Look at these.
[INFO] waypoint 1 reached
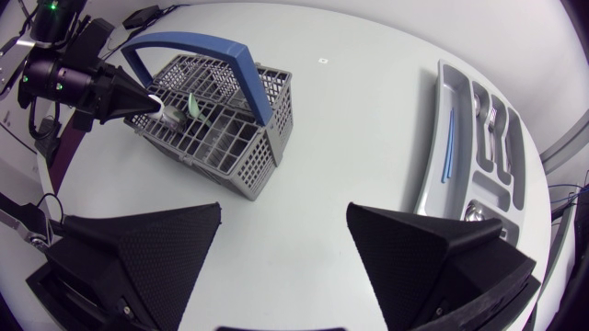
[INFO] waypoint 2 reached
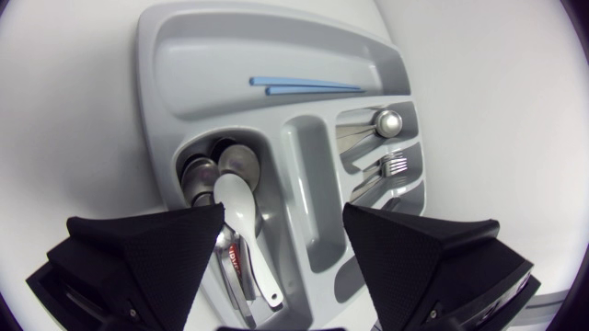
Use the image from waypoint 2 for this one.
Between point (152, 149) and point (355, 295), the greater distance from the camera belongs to point (355, 295).
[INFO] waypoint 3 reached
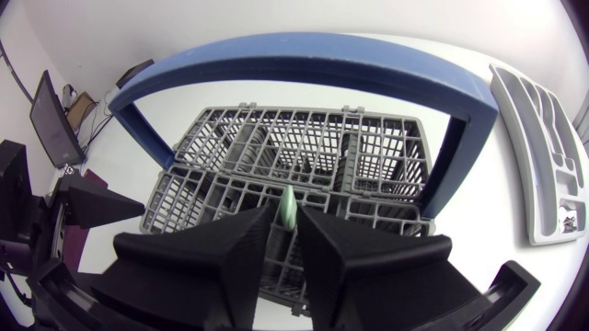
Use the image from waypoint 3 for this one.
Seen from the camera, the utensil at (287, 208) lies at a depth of 4.2 inches.
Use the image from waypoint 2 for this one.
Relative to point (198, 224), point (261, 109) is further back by 1.6 inches.
